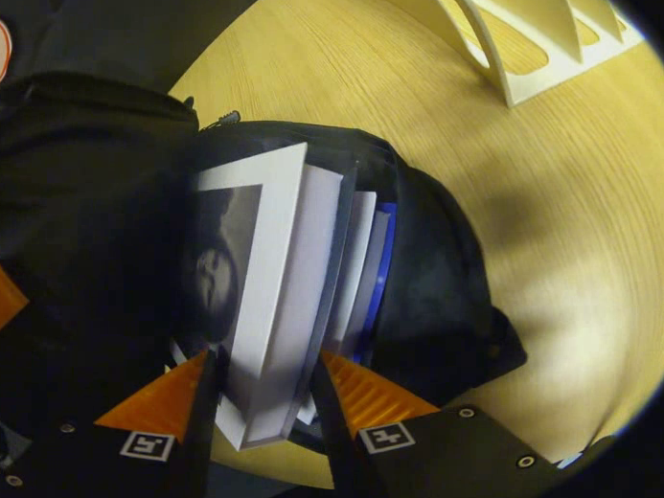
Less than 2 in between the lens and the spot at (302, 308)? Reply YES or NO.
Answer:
NO
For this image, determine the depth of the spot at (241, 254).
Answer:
about 12.0 cm
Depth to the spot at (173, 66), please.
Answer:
about 44.7 cm
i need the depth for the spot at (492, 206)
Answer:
about 17.5 cm
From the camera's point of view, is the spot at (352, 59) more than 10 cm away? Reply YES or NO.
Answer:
YES
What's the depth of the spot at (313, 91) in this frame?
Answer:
about 27.5 cm
